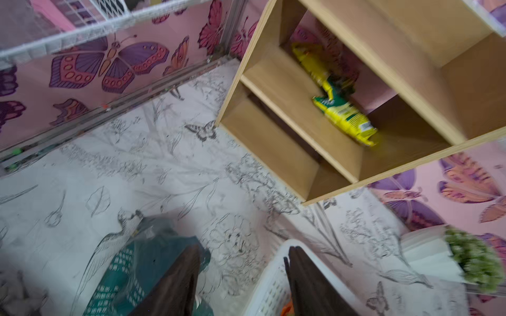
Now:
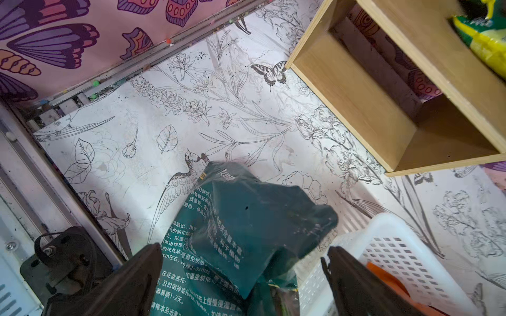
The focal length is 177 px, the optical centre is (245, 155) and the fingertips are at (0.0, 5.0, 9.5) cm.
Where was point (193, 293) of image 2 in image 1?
out of view
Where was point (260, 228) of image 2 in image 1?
[161, 275]
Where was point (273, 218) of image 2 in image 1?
[171, 265]
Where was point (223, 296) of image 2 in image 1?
out of view
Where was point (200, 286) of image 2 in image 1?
out of view
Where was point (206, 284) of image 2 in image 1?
out of view
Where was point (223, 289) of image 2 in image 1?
out of view
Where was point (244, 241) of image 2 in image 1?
[150, 288]
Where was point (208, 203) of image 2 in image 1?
[131, 261]
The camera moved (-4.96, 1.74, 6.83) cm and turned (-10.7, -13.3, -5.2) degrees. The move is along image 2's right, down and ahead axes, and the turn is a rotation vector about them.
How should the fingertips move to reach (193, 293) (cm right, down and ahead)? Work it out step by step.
Same point in image 1: out of view, so can't triangulate
Estimated depth ≈ 16.8 cm
Right of the camera ≈ -4.9 cm
Down from the camera ≈ 12.3 cm
From the fingertips = (right, down, depth) - fingertips = (-4.9, 12.3, 16.8) - (0.0, 5.0, 9.5) = (-4.9, 7.3, 7.3) cm
Would closing now pinch that exact spot? no
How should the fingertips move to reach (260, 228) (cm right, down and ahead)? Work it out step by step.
Same point in image 1: (161, 275)
Lens distortion: small
With the camera's turn undone = (161, 275) rotated by (10.7, 13.3, 5.2) degrees = (205, 220)
Disparity in x = 205 - 260 = -55 px
Pixels from centre = 205 - 245 = -40 px
Depth = (focal length × move right - pixels from centre × move ahead) / disparity = (177 × (-4.96) - (-40) × 6.83) / (-55) = (-877.92 - (-273.2)) / (-55) = -604.72 / (-55) = 11.0 cm
Right of the camera ≈ 1.0 cm
Down from the camera ≈ 4.3 cm
From the fingertips = (right, down, depth) - fingertips = (1.0, 4.3, 11.0) - (0.0, 5.0, 9.5) = (1.0, -0.7, 1.5) cm
Would closing now pinch that exact spot? no
